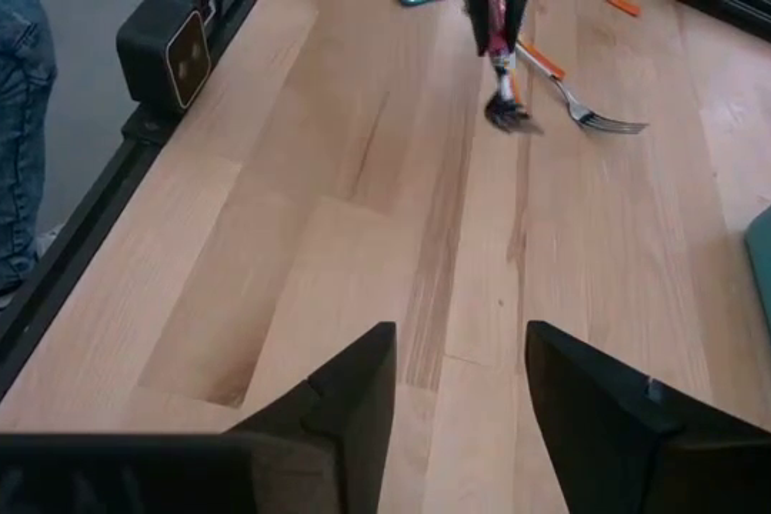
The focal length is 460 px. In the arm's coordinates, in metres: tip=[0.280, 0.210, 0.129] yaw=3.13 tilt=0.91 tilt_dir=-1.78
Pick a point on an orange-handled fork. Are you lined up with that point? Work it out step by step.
Orange-handled fork: pixel (581, 114)
Spot straight below the gripper: (369, 432)
Error right in the picture ≈ 0.172 m
Error up in the picture ≈ 0.269 m
Picture right, in the arm's axes = (cos(yaw), sin(yaw)) = (cos(3.13), sin(3.13)) = (-1.000, 0.012)
Picture up, in the arm's axes = (-sin(yaw), cos(yaw)) = (-0.012, -1.000)
Move = error right · picture right + error up · picture up = 0.172 · (-1.000, 0.012) + 0.269 · (-0.012, -1.000) = (-0.175, -0.267) m
Goal = tip + move = (0.280, 0.210) + (-0.175, -0.267) = (0.105, -0.057) m
Distance to move = √((-0.175)² + (-0.267)²) = 0.319 m
Lined up (within 0.02 m)? 0.319 ≥ 0.02, so no
